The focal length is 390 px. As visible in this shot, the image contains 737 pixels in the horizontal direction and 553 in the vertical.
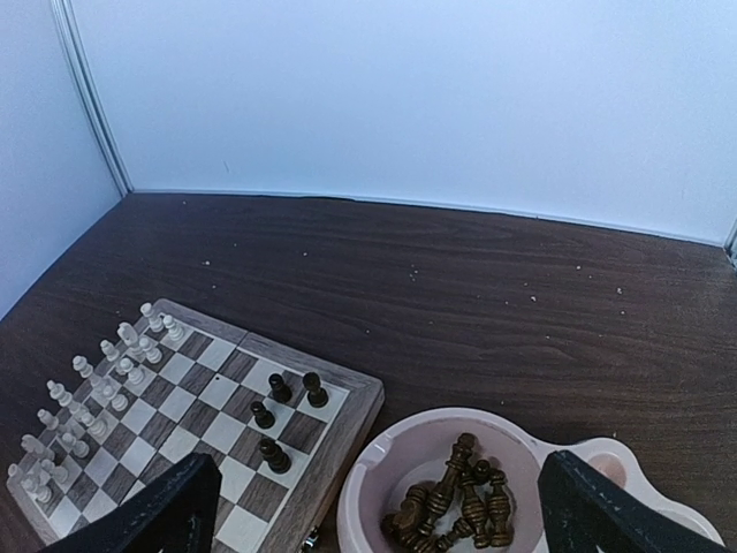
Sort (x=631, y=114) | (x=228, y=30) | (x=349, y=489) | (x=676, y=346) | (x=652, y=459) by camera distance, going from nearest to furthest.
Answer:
(x=349, y=489) < (x=652, y=459) < (x=676, y=346) < (x=631, y=114) < (x=228, y=30)

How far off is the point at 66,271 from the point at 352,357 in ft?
1.76

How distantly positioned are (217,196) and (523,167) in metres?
0.50

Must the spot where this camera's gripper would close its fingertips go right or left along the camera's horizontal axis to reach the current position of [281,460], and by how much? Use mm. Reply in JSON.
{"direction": "left", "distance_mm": 67}

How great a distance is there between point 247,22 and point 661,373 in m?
0.68

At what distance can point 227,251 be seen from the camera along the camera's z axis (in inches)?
20.17

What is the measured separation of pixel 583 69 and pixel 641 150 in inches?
5.50

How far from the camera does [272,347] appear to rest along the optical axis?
350 mm

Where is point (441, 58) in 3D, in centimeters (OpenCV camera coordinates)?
(8.6, -27.4, 44.1)

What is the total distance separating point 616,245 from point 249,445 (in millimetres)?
490

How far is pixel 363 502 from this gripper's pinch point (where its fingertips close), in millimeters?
160

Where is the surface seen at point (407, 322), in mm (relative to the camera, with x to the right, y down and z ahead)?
(33, 49, 393)

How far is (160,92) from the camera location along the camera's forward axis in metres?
0.57

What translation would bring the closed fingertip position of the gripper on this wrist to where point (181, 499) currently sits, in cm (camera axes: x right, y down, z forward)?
(-4.5, -0.4, -2.2)

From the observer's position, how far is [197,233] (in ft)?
1.82

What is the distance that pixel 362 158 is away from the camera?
567 mm

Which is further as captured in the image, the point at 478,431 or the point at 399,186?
the point at 399,186

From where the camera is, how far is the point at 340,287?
1.445 feet

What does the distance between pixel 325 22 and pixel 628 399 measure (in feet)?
1.84

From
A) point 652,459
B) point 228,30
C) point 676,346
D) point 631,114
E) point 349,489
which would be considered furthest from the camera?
point 228,30

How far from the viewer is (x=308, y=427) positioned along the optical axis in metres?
0.29

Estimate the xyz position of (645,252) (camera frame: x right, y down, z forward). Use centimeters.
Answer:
(36.6, -2.8, 44.0)

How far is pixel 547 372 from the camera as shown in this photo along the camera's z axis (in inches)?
12.98

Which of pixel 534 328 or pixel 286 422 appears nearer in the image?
pixel 286 422

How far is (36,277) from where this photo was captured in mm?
552

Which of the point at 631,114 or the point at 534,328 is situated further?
the point at 631,114

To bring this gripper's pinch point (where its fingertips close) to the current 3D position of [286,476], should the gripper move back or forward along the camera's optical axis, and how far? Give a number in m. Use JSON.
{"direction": "forward", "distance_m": 0.164}
